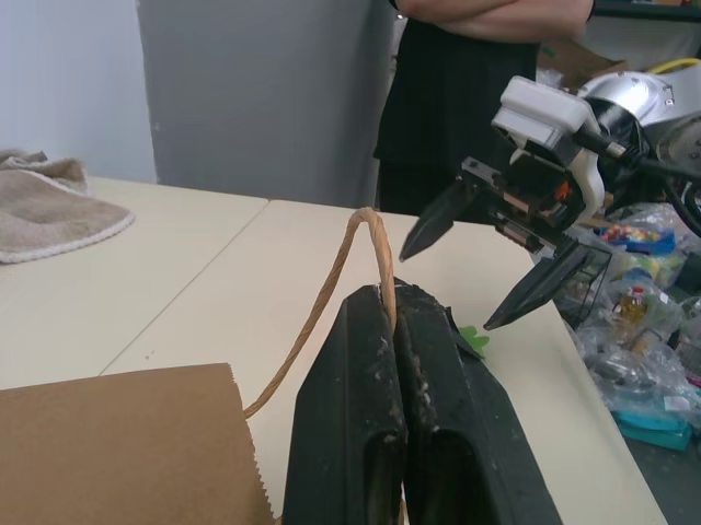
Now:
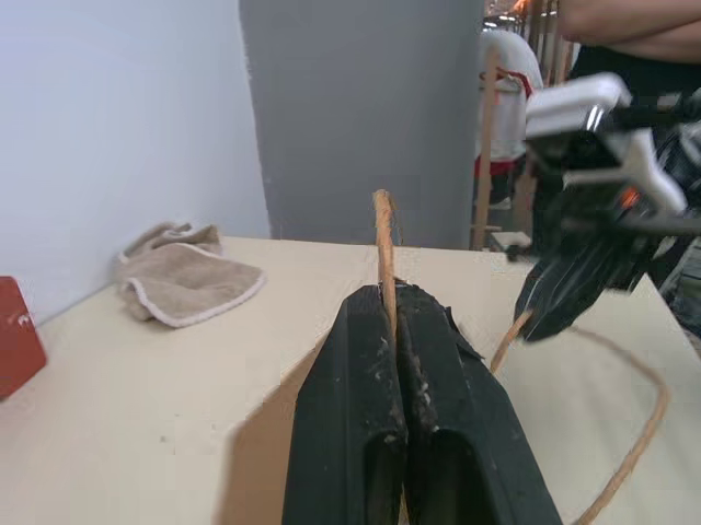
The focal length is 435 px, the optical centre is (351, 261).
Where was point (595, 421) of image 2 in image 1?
hidden
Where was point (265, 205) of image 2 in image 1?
[151, 152]
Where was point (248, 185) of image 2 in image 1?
[129, 126]
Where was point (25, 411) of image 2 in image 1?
out of view
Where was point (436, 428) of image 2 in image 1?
on the gripper
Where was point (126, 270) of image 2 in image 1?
out of view
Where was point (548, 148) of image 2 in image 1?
moved
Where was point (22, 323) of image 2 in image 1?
out of view
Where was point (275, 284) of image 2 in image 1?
[143, 227]
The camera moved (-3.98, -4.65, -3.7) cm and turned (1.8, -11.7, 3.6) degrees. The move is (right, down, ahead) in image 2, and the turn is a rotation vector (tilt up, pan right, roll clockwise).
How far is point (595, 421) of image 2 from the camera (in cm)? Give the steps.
Match in image 1: hidden, so can't triangulate
Depth by eye ≈ 36.1 cm
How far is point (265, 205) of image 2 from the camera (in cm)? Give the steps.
Match in image 1: (151, 152)
Lens distortion: small
Without the rotation = (151, 152) rotated by (-1.8, 11.7, -3.6) degrees = (246, 183)
Parallax in y = 183 − 205 = -22 px
Pixels from centre = 183 − 261 = -78 px
Depth = (focal length × move down − pixels from centre × move ahead) / parallax = (435 × (-4.65) − (-78) × (-3.7)) / (-22) = (-2022.75 − 288.6) / (-22) = -2311.35 / (-22) = 105.1 cm
